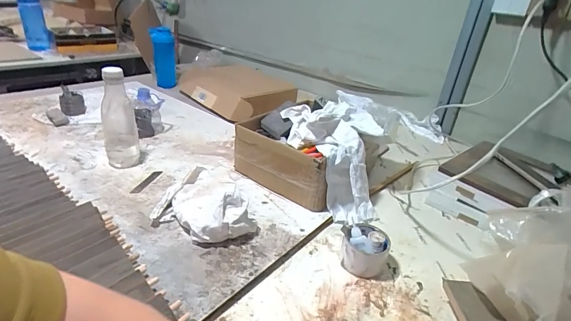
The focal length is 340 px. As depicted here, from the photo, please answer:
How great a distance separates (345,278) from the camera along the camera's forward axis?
586mm

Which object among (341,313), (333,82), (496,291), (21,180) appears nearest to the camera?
(496,291)

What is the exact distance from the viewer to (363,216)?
28.34 inches

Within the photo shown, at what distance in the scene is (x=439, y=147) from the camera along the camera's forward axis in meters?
1.053

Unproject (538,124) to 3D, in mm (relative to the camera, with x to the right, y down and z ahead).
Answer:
(739, -104, 984)

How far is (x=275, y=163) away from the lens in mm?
753

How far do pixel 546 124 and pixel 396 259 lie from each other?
0.709 m

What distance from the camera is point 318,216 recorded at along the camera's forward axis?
0.713 meters

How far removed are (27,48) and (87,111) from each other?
158.6 centimetres

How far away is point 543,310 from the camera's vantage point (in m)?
0.374

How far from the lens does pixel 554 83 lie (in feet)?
2.807

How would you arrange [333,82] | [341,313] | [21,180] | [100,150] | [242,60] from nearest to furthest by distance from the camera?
[341,313]
[21,180]
[100,150]
[333,82]
[242,60]

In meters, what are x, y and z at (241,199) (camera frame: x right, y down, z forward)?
(-0.082, 0.072, 0.624)

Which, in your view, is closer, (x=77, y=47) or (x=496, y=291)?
(x=496, y=291)

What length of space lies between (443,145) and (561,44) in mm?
381

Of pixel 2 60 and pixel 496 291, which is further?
pixel 2 60

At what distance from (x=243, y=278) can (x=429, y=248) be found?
0.382m

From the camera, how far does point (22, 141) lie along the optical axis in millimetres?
915

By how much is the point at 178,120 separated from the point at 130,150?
0.343 m

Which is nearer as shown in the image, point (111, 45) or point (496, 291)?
point (496, 291)

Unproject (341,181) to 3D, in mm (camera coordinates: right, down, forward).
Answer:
(122, 45, 735)

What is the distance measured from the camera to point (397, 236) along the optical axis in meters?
0.681

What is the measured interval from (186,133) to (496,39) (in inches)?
36.19
